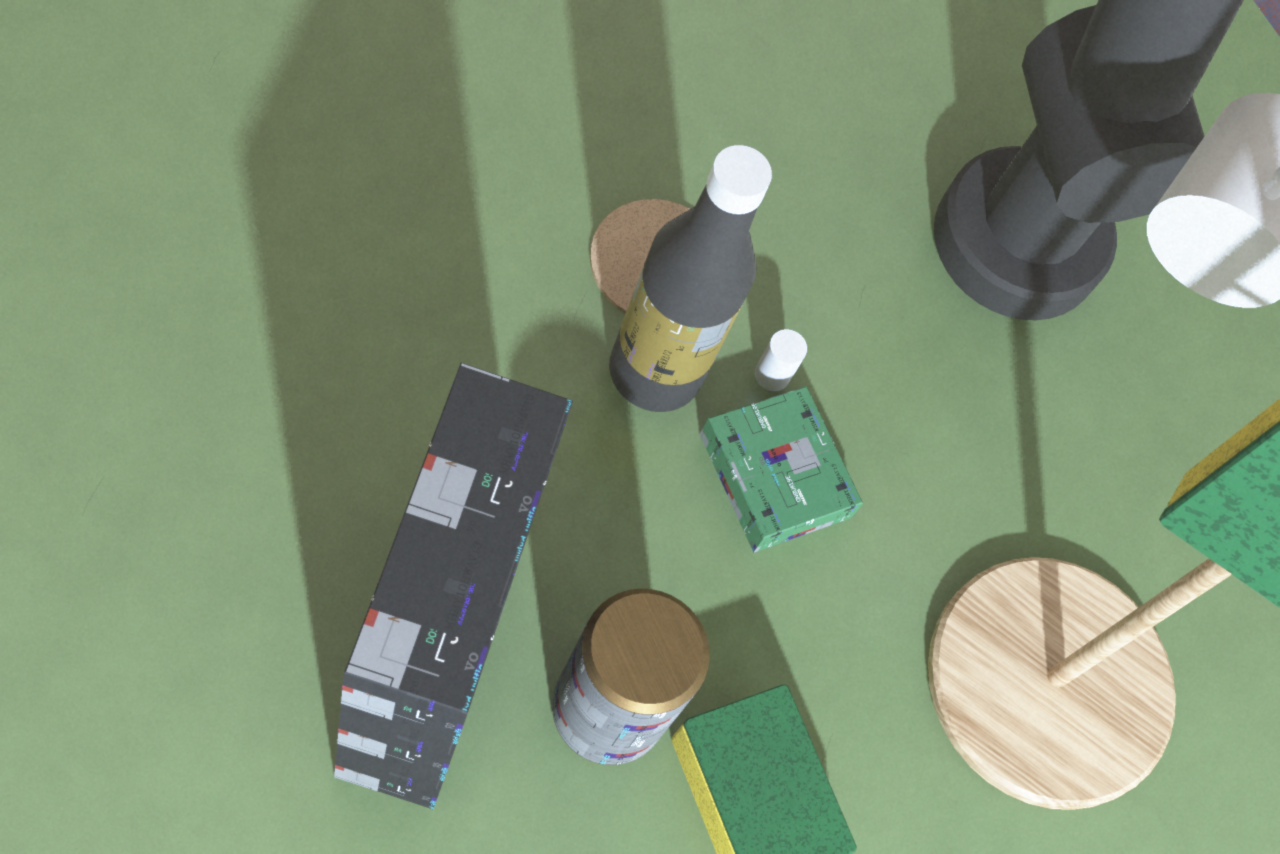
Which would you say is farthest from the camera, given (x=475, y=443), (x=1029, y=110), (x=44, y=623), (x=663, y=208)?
(x=1029, y=110)

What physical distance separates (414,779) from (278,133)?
43.5 cm

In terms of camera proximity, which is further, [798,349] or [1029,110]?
[1029,110]

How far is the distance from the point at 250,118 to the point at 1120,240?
58.5 centimetres

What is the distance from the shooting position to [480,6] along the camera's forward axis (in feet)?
3.818

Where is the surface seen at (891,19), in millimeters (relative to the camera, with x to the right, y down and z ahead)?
(178, -288, 1223)

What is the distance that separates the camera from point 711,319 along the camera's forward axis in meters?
0.955

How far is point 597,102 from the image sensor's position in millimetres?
1150

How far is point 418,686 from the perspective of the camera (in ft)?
2.481

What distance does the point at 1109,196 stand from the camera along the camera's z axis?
1.014 metres

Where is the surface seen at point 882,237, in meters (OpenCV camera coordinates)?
(0.161, -0.126, 1.147)

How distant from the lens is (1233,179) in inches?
32.93

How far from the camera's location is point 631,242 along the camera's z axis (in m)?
1.106

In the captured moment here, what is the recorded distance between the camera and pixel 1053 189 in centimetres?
101.6

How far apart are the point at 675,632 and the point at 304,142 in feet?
1.397

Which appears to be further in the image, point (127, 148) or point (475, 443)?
point (127, 148)

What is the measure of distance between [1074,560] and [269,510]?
492 millimetres
